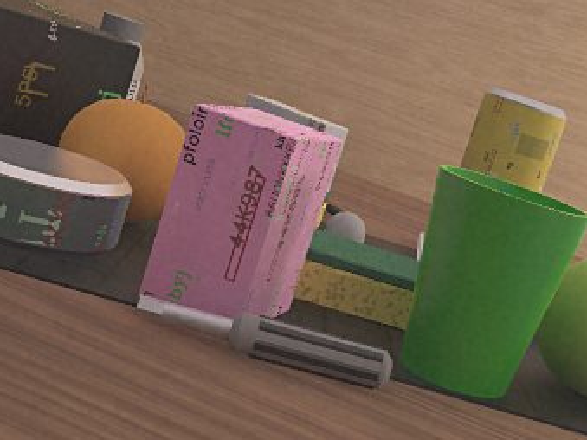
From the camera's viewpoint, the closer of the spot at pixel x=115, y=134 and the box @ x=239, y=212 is the box @ x=239, y=212.
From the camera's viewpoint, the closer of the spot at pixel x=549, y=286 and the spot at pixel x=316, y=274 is the spot at pixel x=549, y=286.
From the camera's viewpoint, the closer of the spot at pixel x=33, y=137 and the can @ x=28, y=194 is the can @ x=28, y=194.
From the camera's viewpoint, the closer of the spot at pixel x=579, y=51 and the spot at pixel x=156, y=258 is the spot at pixel x=156, y=258.
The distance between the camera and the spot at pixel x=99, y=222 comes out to 48 centimetres.
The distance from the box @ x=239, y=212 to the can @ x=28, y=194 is 10 centimetres.
